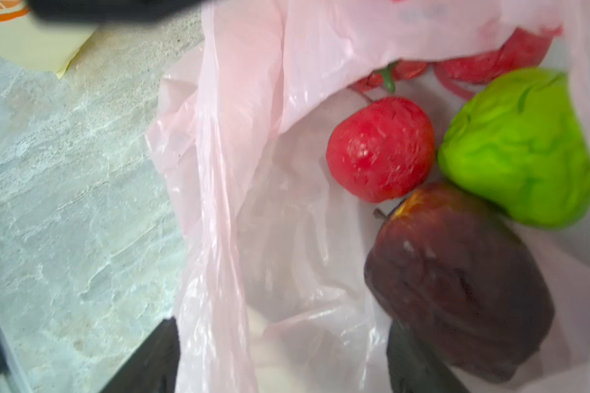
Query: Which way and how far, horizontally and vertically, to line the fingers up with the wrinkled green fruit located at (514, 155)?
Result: Right by 10.0 centimetres; up by 2.2 centimetres.
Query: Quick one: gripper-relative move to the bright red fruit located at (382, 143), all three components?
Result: Right by 4.8 centimetres; up by 1.5 centimetres; forward by 9.6 centimetres.
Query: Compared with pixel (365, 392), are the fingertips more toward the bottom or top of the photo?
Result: Top.
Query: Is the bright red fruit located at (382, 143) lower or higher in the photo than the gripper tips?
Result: Higher.
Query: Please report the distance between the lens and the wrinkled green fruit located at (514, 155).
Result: 14.7 centimetres.
